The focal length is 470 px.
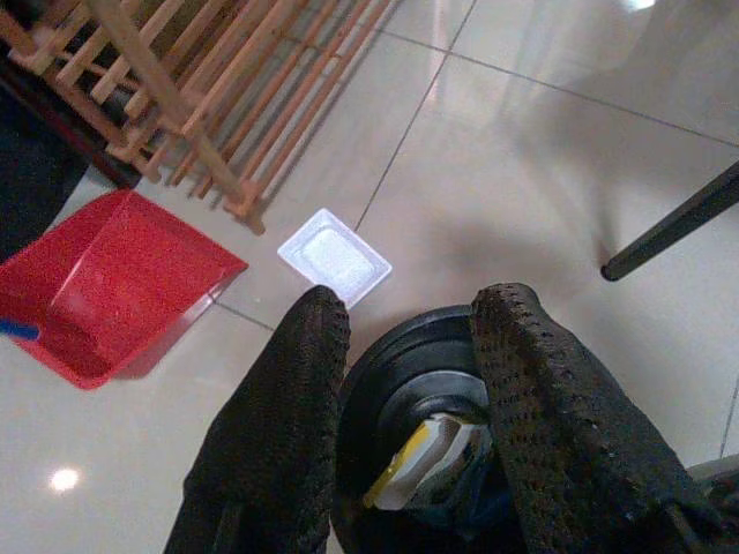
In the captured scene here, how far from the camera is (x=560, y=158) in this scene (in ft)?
2.35

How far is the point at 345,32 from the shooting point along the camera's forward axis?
73.6cm

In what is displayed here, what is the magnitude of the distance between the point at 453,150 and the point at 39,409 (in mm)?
697

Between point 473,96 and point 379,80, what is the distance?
0.16 metres

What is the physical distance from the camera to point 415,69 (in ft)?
2.56

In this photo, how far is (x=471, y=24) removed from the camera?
798 mm

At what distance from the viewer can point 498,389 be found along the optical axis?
0.09 m

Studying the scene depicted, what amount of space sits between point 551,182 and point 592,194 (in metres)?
0.06

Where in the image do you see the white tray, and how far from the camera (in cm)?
(335, 255), 68.6 cm

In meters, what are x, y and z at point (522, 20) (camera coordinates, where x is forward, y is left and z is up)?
(0.797, -0.259, 0.444)

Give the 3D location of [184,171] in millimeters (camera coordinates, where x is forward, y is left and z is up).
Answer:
(643, 260, 147)

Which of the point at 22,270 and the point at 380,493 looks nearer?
the point at 380,493

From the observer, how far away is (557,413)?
64 mm

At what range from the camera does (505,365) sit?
0.08m

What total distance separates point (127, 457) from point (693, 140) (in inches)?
37.24

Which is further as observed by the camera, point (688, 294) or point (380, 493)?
point (688, 294)

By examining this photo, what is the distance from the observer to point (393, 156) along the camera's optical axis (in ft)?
2.42
